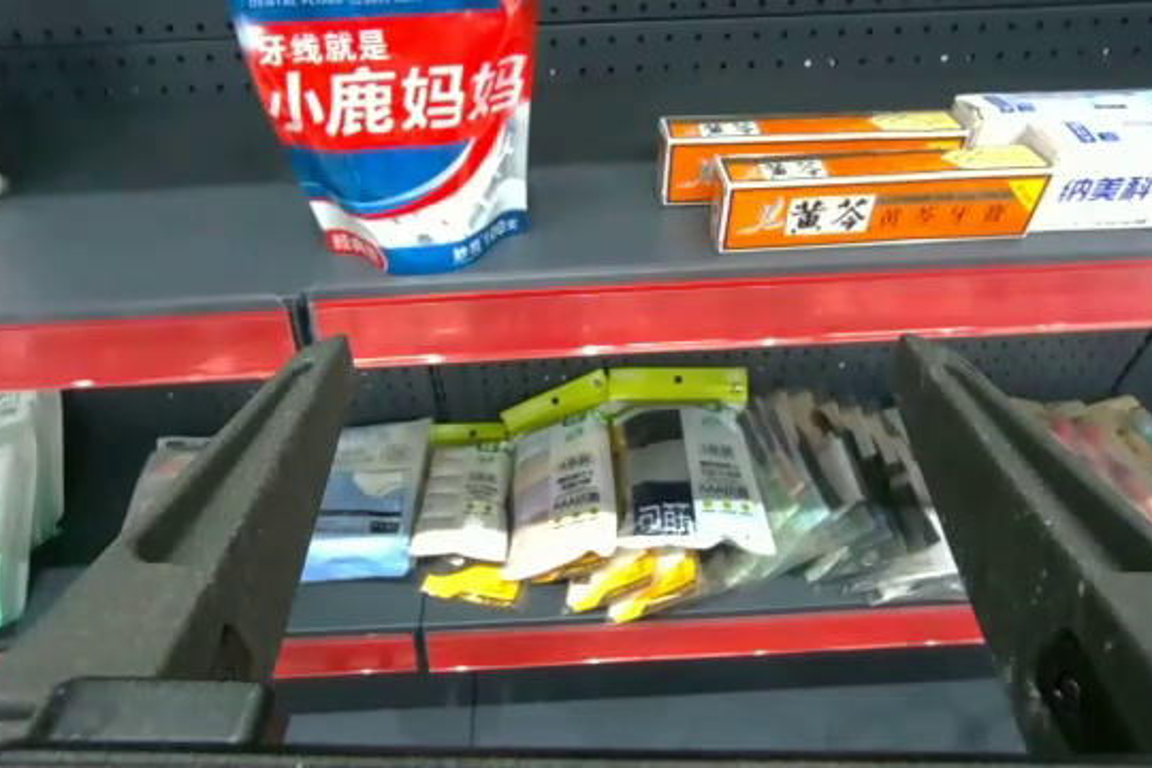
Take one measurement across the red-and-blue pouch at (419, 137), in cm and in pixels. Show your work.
True span ≈ 13.0 cm
Edges: (278, 137), (528, 137)
Span in the image = 528 - 278 = 250 px
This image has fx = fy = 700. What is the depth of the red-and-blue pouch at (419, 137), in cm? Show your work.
Depth = focal length × true span / span in the image = 700 × 13.0 / 250 = 36.4 cm
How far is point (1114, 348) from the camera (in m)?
0.89
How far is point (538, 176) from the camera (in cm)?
49.0
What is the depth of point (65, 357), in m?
0.40
